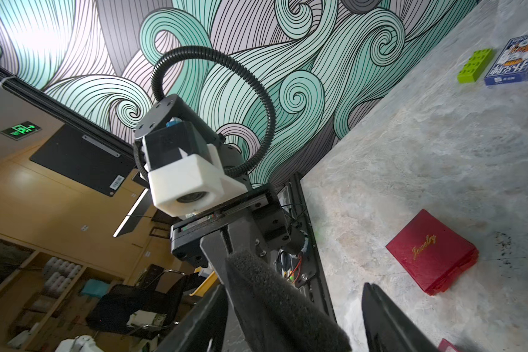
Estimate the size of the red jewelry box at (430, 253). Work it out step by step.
Physical size ≈ 8.2 cm
Edge pixels: (410, 274), (453, 231)
Size in the image = √((453 − 410)² + (274 − 231)²) = 61 px
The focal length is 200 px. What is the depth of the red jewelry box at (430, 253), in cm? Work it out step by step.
Distance = focal length × physical size ÷ size in the image = 200 × 8.2 ÷ 61 = 26.9 cm
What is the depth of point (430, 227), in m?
0.310
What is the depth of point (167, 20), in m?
0.527
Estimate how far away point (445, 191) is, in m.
0.355
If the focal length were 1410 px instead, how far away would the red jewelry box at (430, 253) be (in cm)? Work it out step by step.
Distance = focal length × physical size ÷ size in the image = 1410 × 8.2 ÷ 61 = 189.5 cm
